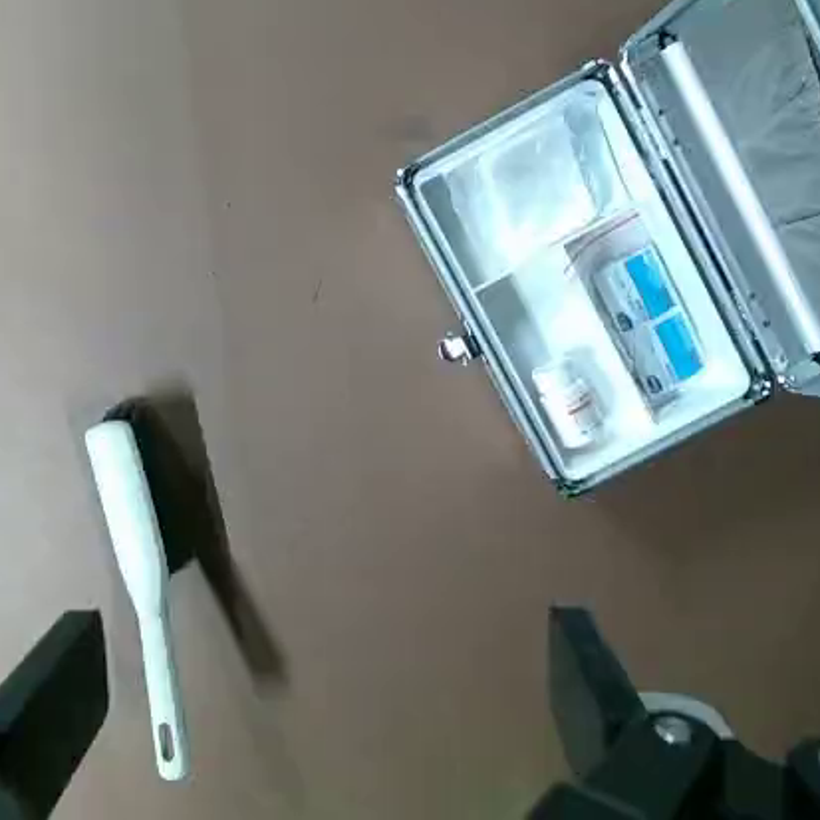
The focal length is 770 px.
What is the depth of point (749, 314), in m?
0.503
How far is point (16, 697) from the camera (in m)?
0.110
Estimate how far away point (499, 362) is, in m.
0.533
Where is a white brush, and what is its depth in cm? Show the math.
Pixel: (110, 441)
Endpoints: (108, 421), (186, 774)
Apparent span = sqrt((186 - 108)**2 + (774 - 421)**2) = 362 px
Actual span ~ 27.8 cm
Depth = focal length * actual span / apparent span = 770 * 27.8 / 362 = 59.1 cm
